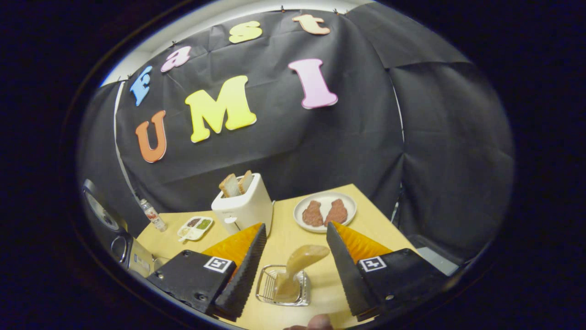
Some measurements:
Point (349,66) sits 520mm from the camera.
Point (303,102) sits 569mm from the camera.
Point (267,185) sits 658mm from the camera.
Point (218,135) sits 589mm from the camera.
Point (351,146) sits 631mm from the camera.
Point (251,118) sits 585mm from the camera.
